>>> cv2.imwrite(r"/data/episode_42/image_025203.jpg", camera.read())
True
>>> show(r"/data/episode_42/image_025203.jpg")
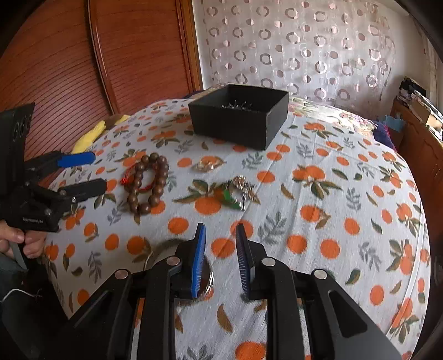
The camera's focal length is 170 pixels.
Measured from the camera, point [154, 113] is 0.389 m away.
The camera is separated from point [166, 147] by 0.260 m.
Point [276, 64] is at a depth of 1.509 m.
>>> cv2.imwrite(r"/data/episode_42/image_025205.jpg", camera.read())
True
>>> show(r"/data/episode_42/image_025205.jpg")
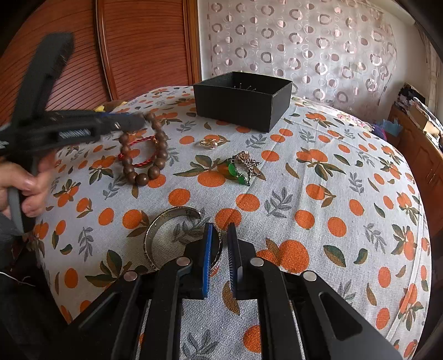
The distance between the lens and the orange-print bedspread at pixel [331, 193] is 0.150 m.
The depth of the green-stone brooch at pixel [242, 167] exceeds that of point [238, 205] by 0.032 m.
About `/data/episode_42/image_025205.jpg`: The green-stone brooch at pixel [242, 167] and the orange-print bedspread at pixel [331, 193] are 0.101 m apart.
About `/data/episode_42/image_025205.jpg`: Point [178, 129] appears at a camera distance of 0.243 m.
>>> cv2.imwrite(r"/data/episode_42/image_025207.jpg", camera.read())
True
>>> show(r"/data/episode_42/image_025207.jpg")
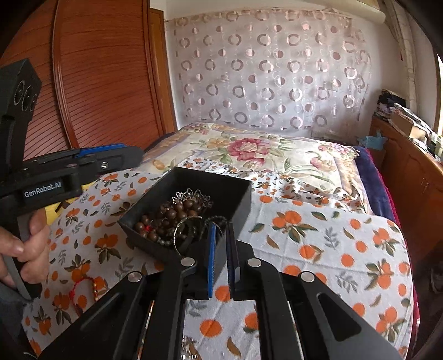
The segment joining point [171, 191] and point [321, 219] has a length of 0.235 m.
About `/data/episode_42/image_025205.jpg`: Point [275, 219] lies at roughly 0.135 m from the camera.
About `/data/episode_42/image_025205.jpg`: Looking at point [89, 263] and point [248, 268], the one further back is point [89, 263].
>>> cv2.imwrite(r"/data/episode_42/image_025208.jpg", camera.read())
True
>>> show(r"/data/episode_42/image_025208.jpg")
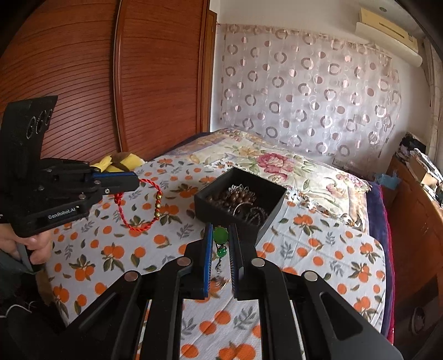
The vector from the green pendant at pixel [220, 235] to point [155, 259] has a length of 0.178 m.
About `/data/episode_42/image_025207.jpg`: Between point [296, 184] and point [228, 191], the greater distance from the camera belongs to point [296, 184].
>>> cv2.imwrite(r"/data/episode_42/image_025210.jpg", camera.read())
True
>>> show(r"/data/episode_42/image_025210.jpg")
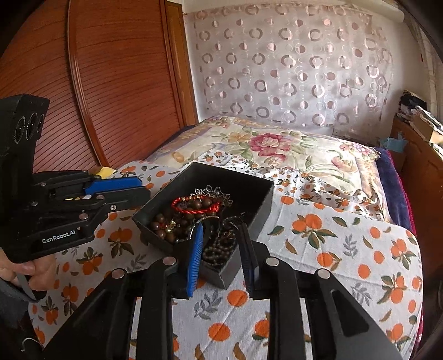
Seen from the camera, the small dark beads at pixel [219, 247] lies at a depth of 0.197 m.
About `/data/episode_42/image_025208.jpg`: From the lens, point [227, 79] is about 1.929 m away.
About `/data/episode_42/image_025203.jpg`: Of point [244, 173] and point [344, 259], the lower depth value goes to point [344, 259].
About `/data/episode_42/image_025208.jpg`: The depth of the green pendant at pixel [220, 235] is 0.119 m.
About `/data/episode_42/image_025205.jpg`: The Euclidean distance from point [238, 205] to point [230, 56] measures 2.242 m.
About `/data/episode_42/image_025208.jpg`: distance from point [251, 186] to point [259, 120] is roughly 1.894 m
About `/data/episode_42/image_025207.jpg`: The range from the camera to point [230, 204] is 0.241 m.
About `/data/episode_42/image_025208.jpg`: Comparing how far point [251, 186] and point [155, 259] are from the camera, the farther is point [251, 186].
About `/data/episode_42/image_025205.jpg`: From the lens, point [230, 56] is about 1.674 m away.
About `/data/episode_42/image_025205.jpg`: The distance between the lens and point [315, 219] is 0.132 m.
